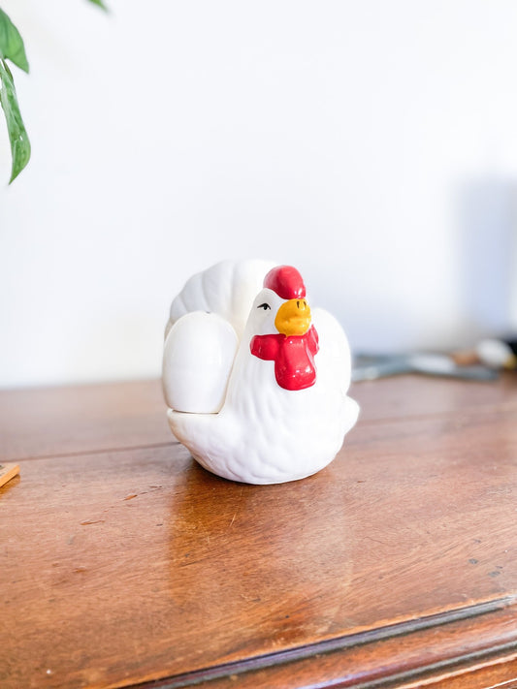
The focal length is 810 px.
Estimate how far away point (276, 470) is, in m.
0.521
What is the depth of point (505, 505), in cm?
50.8
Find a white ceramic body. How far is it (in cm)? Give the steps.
Pixel: (273, 409)
Opposite edges: (209, 469), (346, 341)
Size in the image = √((346 − 209)² + (469 − 341)²) = 187 px
True size ≈ 12.0 cm
Depth = focal length × true size / size in the image = 810 × 12.0 / 187 = 52.0 cm
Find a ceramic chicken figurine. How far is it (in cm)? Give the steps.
Pixel: (256, 375)
Opposite edges: (221, 263), (291, 480)
Size in the image = √((291 − 221)² + (480 − 263)²) = 228 px
True size ≈ 14.7 cm
Depth = focal length × true size / size in the image = 810 × 14.7 / 228 = 52.2 cm
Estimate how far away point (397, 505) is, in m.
0.507
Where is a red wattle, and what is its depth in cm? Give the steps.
Pixel: (289, 357)
Opposite edges: (254, 336), (315, 373)
Size in the image = √((315 − 254)² + (373 − 336)²) = 71 px
True size ≈ 4.4 cm
Depth = focal length × true size / size in the image = 810 × 4.4 / 71 = 50.2 cm
